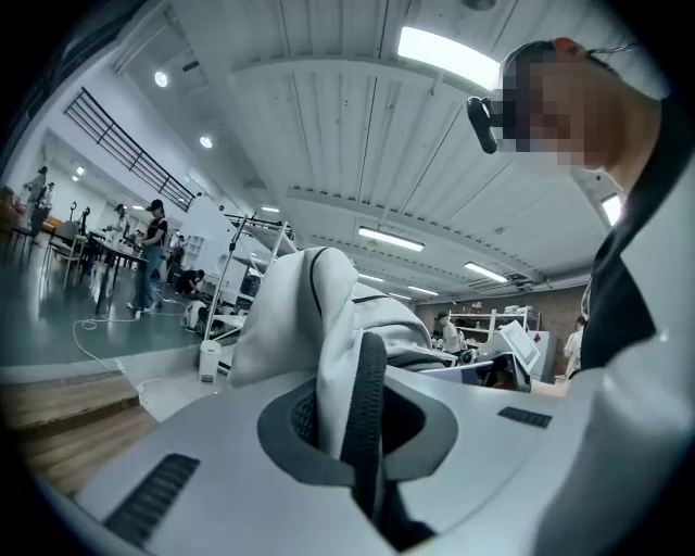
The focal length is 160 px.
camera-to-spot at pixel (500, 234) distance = 2.15 m.
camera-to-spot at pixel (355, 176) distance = 2.10 m.
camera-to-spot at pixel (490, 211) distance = 1.83 m.
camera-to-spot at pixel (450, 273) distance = 4.49 m.
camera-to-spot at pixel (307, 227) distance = 4.13 m.
